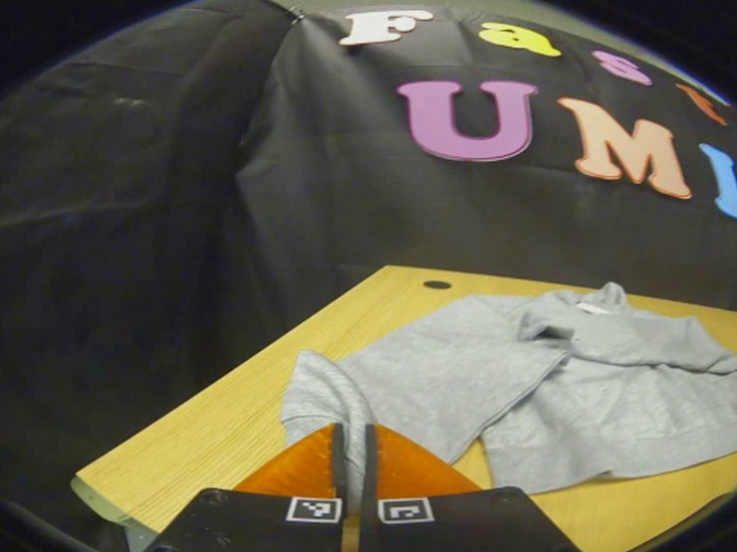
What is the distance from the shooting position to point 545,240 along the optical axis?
0.645m

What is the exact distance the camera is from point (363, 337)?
1.283ft

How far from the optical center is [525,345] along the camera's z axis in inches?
11.49

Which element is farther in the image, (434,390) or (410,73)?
(410,73)

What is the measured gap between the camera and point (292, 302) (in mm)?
828

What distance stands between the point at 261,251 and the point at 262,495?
807 mm

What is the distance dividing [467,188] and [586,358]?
1.659 ft

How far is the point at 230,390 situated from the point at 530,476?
11.01 inches

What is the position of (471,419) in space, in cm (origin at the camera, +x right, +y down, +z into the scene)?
(8.0, 12.1, 21.0)

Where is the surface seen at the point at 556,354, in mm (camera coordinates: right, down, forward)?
(182, 80, 259)

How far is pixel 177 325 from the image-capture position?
2.030 feet

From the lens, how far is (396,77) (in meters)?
0.621

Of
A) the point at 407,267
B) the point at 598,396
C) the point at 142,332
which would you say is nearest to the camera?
the point at 598,396

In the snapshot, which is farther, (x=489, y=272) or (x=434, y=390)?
(x=489, y=272)

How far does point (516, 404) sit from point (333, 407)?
6.51 inches

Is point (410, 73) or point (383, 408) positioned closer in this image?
point (383, 408)

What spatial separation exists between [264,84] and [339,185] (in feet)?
1.357

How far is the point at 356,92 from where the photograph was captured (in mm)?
656

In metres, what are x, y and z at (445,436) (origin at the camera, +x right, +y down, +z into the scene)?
(0.057, 0.129, 0.197)

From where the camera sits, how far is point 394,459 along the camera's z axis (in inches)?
3.83

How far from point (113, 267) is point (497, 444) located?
0.646 m

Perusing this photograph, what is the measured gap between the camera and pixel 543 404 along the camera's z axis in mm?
214

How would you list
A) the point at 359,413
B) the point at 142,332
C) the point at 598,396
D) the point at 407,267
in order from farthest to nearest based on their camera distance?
the point at 407,267, the point at 142,332, the point at 598,396, the point at 359,413
